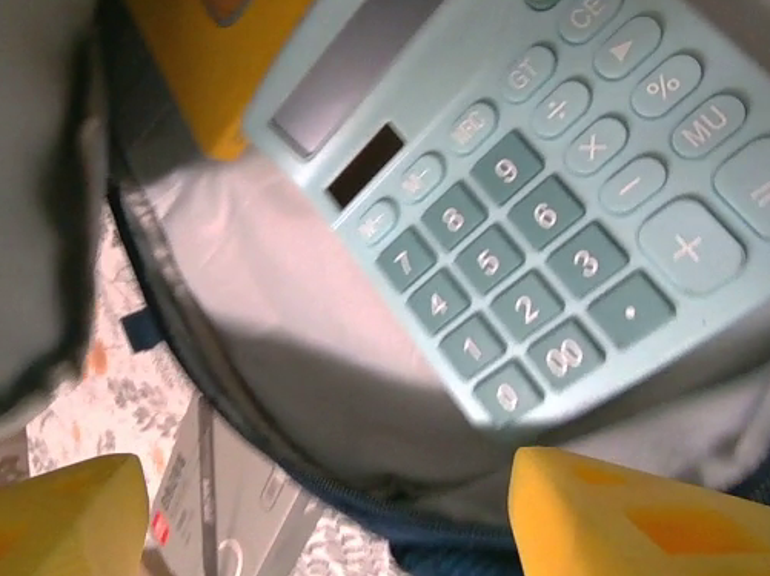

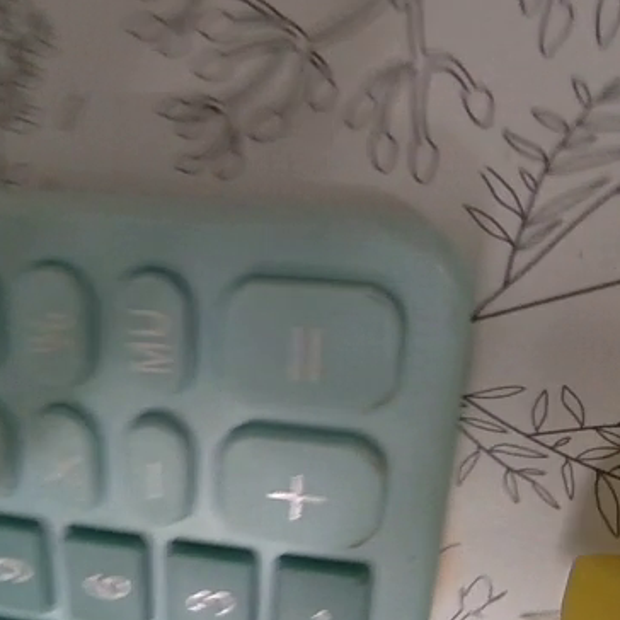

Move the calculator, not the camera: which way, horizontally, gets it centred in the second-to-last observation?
left
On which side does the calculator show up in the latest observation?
left
